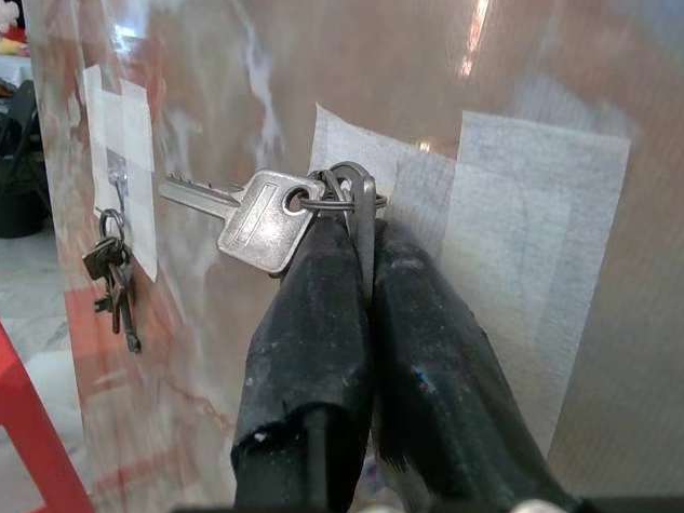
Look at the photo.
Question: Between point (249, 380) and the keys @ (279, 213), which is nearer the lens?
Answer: Point (249, 380)

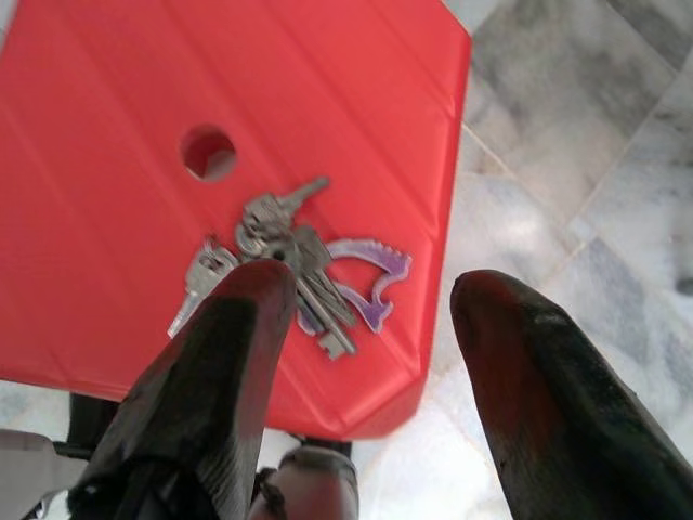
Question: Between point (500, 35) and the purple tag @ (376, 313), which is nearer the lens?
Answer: The purple tag @ (376, 313)

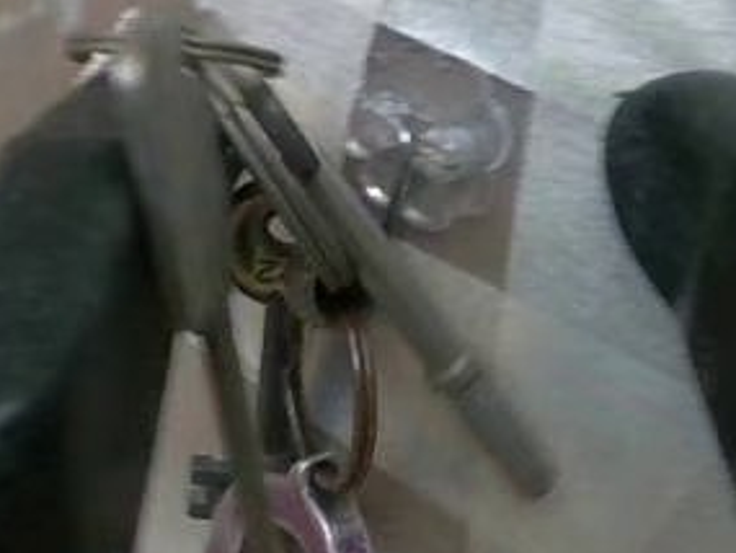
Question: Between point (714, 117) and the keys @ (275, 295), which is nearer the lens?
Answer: Point (714, 117)

